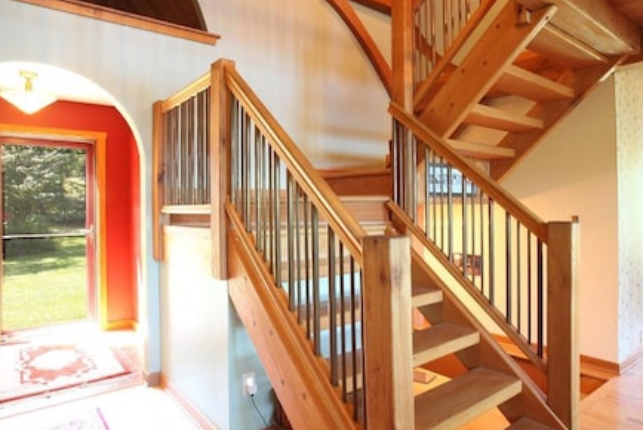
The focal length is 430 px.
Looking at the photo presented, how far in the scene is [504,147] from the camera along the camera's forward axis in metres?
3.53

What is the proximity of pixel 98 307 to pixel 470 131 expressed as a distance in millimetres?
4363

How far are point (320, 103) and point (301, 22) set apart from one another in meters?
0.76

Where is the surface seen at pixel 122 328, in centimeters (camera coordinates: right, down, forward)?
(-218, 125, 508)

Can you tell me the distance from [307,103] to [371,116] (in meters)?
0.80

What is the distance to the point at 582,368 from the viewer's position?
3.48 meters

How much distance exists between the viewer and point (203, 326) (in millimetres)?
2689

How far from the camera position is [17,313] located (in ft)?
18.4

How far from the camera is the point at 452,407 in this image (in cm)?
183

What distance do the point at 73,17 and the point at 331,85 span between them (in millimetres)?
2169

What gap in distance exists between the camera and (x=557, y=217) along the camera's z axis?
11.9 ft

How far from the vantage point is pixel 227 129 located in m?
2.35

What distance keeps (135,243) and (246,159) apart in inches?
125

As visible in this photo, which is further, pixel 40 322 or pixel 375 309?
pixel 40 322

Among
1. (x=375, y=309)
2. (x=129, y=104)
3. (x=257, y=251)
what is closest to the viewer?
(x=375, y=309)

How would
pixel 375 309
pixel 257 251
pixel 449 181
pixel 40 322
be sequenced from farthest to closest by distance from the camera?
pixel 40 322
pixel 449 181
pixel 257 251
pixel 375 309

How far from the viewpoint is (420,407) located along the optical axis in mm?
1826

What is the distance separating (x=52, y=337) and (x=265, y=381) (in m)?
3.30

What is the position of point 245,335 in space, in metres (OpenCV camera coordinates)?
(-0.41, 0.66, 2.47)

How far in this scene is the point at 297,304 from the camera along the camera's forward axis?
6.58 ft

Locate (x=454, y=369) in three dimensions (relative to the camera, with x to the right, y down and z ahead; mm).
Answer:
(1255, 1446, 4029)

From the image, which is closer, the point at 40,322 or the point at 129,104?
the point at 129,104

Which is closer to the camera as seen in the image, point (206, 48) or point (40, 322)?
point (206, 48)
